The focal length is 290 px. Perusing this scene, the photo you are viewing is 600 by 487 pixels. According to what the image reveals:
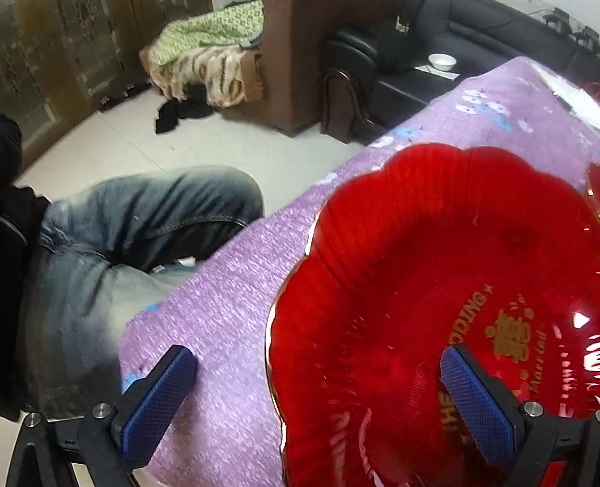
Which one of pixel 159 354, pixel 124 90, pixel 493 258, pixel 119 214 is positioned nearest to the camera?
pixel 159 354

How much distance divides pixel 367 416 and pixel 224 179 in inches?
16.86

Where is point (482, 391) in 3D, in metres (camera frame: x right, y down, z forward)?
(0.056, 0.045, 0.069)

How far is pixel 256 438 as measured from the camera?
9.1 centimetres

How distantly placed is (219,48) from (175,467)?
5.848ft

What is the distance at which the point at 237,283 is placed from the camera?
0.433 feet

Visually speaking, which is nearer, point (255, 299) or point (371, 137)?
point (255, 299)

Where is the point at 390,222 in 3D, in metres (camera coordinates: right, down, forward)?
(0.038, -0.009, 0.120)

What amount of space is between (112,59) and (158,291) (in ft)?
9.26

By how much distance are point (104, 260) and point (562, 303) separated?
0.46m

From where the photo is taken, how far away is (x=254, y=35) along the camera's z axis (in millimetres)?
1246

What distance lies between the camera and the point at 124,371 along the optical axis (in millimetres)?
111

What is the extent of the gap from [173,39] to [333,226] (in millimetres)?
2120

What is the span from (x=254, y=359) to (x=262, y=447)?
0.118 ft

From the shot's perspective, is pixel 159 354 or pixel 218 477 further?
pixel 159 354

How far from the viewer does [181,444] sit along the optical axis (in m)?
0.09

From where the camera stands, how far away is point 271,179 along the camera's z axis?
126.5cm

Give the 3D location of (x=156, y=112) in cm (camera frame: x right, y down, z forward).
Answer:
(-102.6, -94.2, 176.5)

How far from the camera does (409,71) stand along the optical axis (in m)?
1.05

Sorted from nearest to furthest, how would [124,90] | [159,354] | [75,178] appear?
[159,354] → [75,178] → [124,90]

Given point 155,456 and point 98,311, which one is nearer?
point 155,456

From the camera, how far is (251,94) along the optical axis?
4.217 ft

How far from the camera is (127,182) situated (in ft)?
1.35
